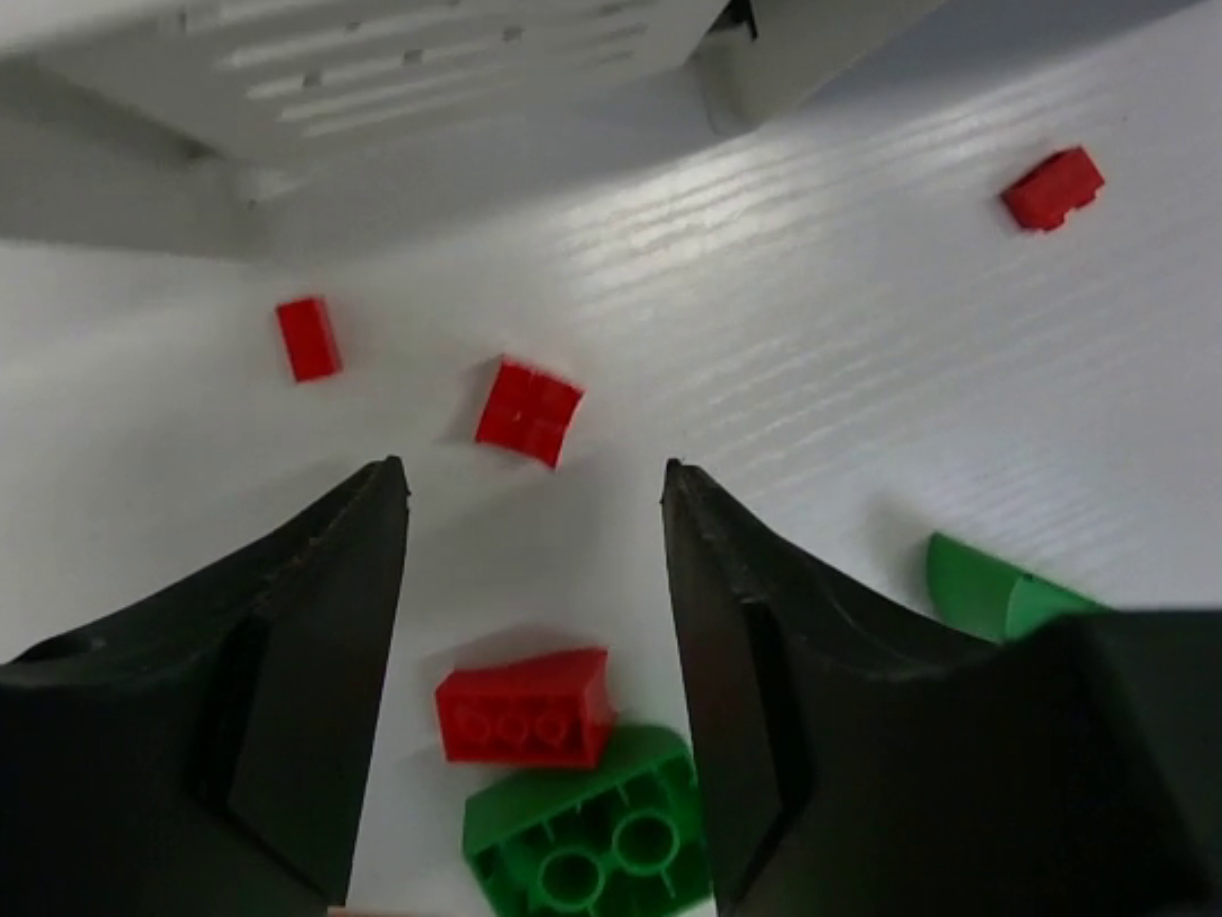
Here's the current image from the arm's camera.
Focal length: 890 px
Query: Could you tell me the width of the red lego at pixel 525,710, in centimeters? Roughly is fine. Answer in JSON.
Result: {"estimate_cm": 2}
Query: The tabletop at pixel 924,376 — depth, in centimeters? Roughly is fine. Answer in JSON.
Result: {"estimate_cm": 19}
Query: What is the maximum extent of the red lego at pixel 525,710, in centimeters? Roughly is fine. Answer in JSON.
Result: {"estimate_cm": 3}
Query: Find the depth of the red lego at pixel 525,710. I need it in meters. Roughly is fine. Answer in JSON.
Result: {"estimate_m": 0.17}
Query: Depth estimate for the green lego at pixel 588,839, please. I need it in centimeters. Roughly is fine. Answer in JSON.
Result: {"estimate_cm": 17}
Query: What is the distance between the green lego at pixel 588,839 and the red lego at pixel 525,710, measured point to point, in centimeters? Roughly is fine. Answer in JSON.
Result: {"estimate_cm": 3}
